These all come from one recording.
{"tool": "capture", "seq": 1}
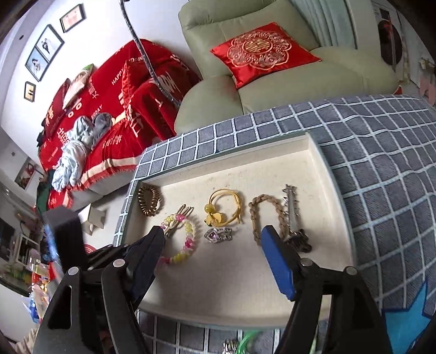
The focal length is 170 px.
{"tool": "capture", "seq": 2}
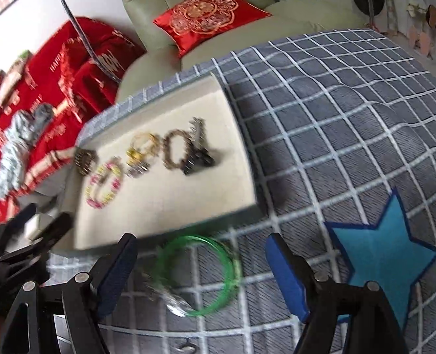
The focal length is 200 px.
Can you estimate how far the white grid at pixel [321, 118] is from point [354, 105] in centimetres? 5.2 cm
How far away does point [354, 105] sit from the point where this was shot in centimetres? 18.9 cm
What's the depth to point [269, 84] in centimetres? 25.4 cm
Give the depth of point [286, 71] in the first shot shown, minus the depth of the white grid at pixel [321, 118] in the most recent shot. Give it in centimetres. 34.3 cm
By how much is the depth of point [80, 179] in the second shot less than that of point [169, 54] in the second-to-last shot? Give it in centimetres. 74.6 cm
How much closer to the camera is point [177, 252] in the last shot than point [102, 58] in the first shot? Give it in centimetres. 87.6 cm
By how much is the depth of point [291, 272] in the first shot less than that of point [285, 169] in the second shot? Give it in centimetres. 12.0 cm
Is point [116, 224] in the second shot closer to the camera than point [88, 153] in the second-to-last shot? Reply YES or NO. YES
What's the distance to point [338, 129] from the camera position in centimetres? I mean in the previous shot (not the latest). 21.1 cm
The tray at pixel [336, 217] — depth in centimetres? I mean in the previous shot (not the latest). 14.1 cm
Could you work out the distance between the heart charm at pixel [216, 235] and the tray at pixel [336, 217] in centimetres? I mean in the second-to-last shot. 13.6 cm
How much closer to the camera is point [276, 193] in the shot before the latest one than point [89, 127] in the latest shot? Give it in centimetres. 20.8 cm
